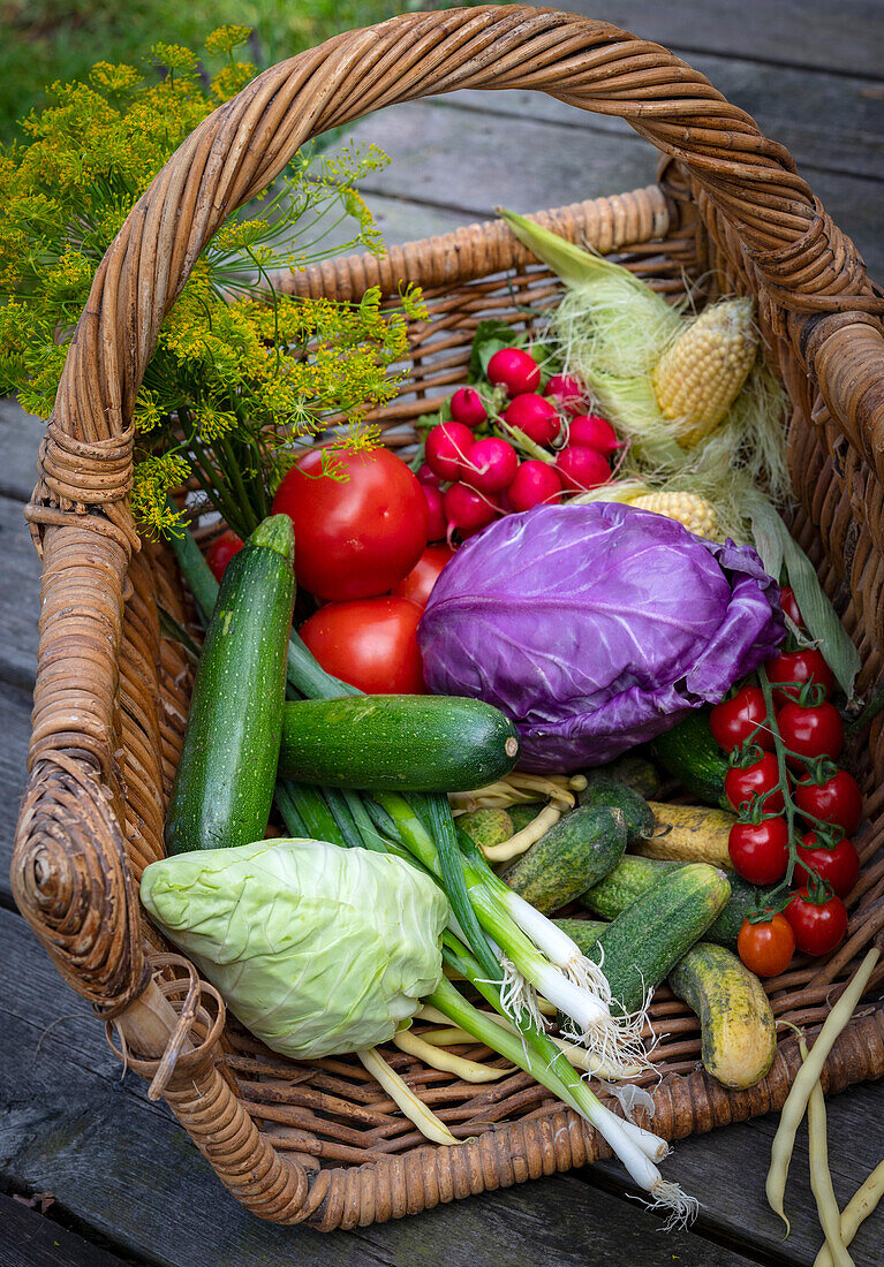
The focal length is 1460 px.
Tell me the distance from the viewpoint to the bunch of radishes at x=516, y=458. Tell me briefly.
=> About 87.5 centimeters from the camera.
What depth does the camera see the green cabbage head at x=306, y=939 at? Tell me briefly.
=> The green cabbage head at x=306, y=939 sits about 64.2 centimeters away.
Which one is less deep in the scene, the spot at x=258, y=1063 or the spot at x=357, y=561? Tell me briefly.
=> The spot at x=258, y=1063, it seems.
